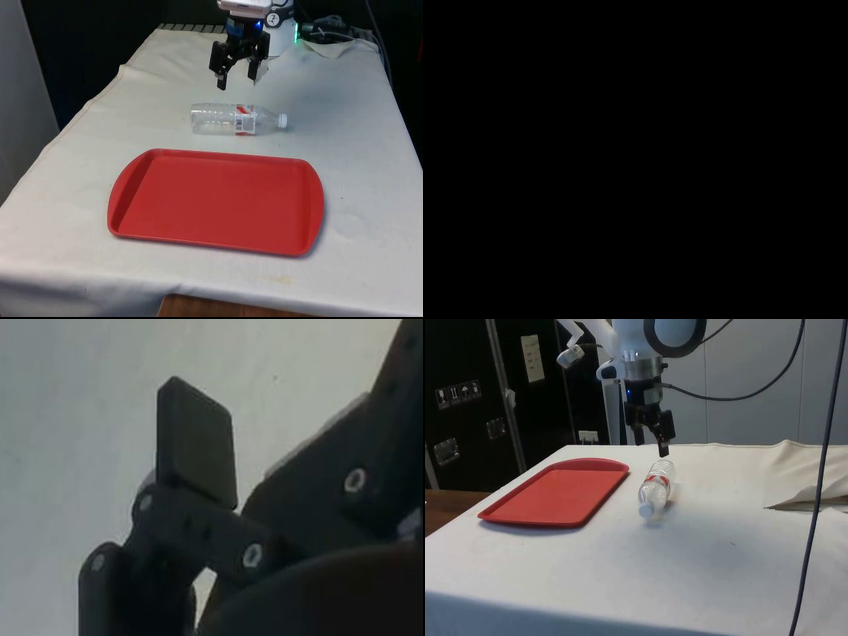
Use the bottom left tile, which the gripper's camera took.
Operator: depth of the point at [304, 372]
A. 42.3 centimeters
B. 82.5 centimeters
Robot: A
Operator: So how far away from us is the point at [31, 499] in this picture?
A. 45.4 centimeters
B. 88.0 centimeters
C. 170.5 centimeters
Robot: A
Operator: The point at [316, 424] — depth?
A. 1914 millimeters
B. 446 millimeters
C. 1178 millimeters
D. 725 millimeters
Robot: B
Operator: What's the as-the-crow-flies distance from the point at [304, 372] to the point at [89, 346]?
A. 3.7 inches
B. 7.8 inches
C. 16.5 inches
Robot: A
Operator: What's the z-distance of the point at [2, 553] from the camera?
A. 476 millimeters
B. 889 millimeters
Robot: A
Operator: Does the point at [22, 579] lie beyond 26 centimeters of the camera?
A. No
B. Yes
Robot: B
